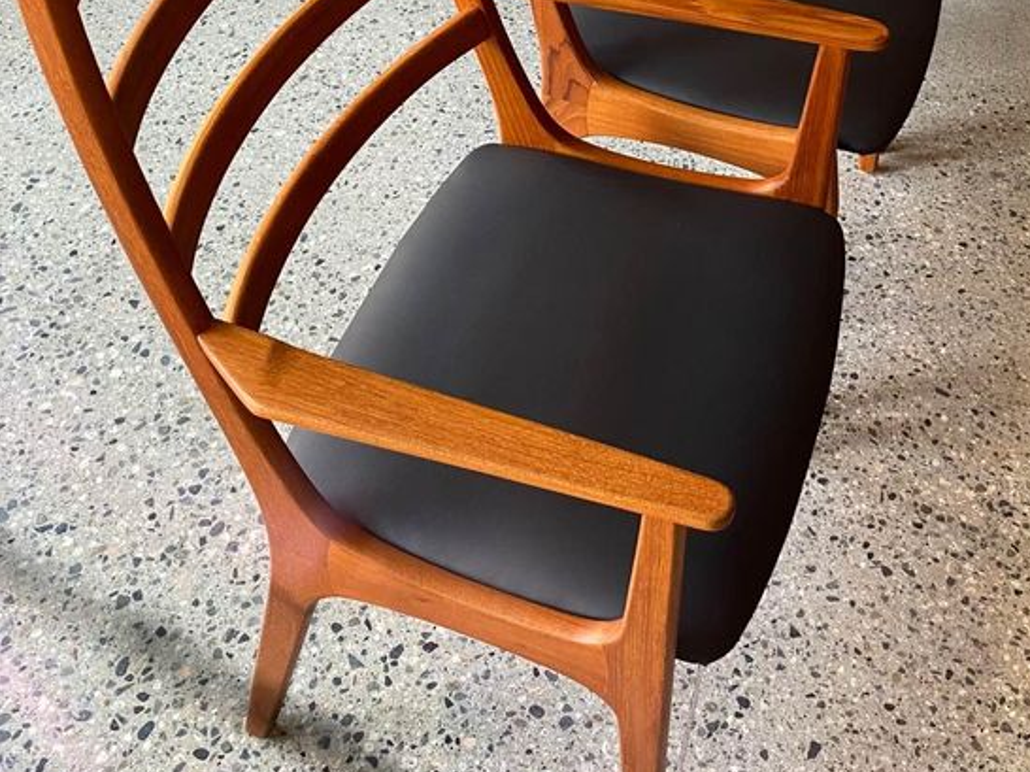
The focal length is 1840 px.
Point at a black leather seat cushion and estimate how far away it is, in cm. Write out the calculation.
Pixel: (600, 369)
Edge pixels: (291, 436), (834, 335)
Span in the image = √((834 - 291)² + (436 - 335)²) = 552 px
Real span ≈ 39.7 cm
Distance = focal length · real span / span in the image = 1840 · 39.7 / 552 = 132.3 cm
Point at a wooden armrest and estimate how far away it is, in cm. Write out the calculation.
Pixel: (453, 431)
Edge pixels: (200, 344), (729, 514)
Span in the image = √((729 - 200)² + (514 - 344)²) = 556 px
Real span ≈ 32.9 cm
Distance = focal length · real span / span in the image = 1840 · 32.9 / 556 = 108.9 cm
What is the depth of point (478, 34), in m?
1.433
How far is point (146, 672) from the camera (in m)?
1.520
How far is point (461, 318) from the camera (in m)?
1.332
